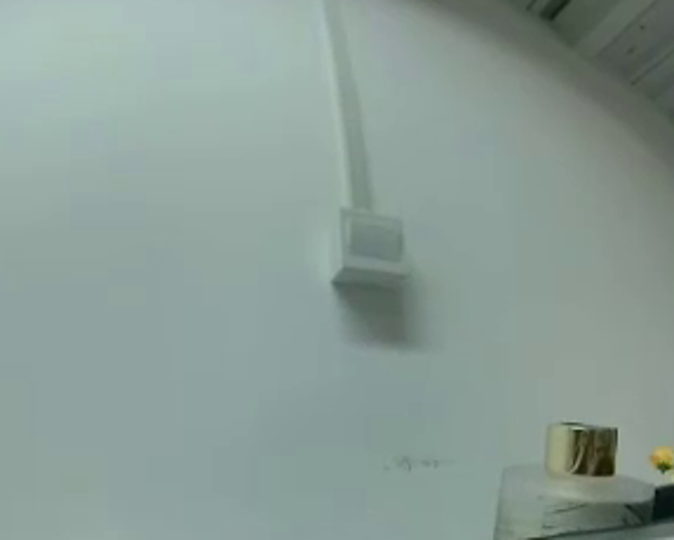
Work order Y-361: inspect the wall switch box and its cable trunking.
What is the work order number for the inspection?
Y-361
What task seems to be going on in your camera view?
No task is clearly under way, as the view is mostly a wall with a few objects at the lower right.
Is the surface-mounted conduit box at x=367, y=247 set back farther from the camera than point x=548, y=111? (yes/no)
No
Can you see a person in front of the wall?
No, there is no person in view.
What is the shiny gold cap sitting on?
The gold cap is on top of the pale, translucent bottle.
